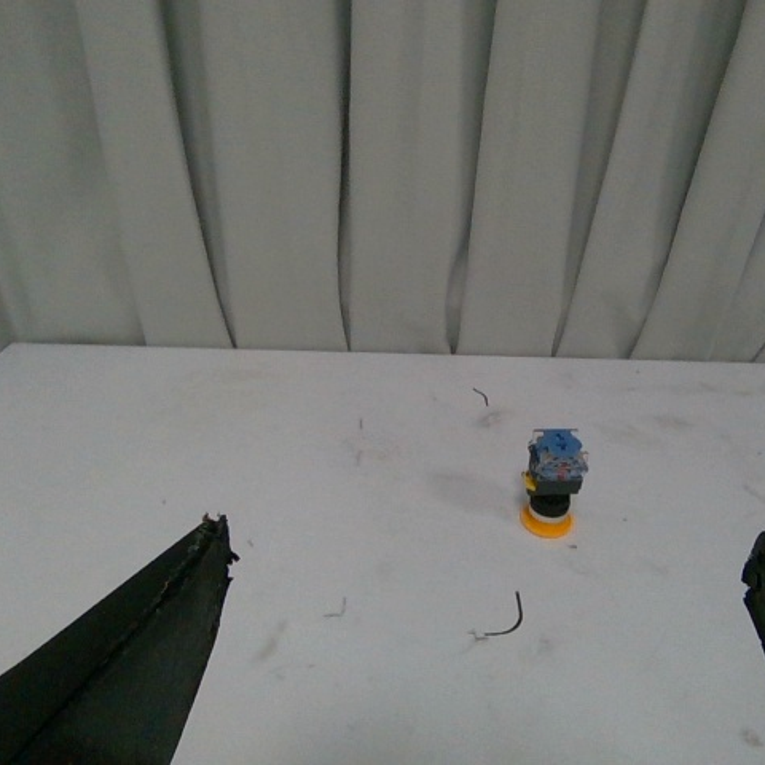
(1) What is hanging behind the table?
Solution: Curtain
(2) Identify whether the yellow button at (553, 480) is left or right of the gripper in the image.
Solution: right
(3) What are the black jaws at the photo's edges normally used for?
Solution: Gripping
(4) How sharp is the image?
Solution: Slightly soft and grainy
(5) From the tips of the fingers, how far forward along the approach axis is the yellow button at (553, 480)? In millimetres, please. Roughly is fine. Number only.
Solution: 270
